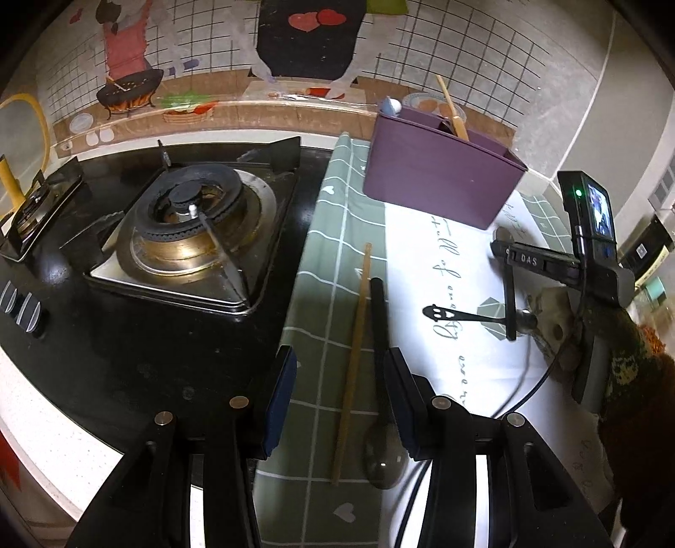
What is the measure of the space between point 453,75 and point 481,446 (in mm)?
477

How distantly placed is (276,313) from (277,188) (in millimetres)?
154

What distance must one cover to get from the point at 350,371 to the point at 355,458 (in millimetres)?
62

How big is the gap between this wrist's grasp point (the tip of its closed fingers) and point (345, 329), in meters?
0.061

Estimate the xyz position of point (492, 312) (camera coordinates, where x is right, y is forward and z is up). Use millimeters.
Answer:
(154, 228, -27)

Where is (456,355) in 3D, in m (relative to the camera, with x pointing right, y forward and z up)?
(0.098, 0.195, -0.059)

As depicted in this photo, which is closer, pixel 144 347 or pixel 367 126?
pixel 144 347

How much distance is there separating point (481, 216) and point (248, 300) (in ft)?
0.948

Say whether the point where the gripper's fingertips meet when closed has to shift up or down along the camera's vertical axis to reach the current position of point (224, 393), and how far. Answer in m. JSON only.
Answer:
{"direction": "down", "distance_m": 0.037}

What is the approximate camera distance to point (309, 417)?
0.480ft

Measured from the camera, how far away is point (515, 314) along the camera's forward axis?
0.229 metres

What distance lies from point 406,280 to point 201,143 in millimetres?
386

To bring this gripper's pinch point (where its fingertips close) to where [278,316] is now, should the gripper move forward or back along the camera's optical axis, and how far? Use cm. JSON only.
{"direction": "forward", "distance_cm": 5.8}

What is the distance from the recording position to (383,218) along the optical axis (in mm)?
280

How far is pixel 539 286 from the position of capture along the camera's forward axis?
10.46 inches

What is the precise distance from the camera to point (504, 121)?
13.01 inches

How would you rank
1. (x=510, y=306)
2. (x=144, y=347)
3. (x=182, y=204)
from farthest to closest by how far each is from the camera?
(x=510, y=306), (x=182, y=204), (x=144, y=347)

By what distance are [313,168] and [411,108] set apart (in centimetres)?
15.1

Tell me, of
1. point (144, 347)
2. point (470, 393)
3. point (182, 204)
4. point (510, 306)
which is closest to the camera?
point (144, 347)

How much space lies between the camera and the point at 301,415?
0.144 metres

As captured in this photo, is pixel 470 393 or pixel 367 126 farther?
pixel 367 126

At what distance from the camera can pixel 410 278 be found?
236mm

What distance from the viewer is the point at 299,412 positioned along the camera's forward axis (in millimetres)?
145

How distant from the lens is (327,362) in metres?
0.172

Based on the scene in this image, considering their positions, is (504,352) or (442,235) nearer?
(504,352)

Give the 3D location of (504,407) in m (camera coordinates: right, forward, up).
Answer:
(0.141, 0.170, -0.104)

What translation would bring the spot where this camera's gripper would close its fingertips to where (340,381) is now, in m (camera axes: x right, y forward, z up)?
(0.002, 0.038, -0.031)
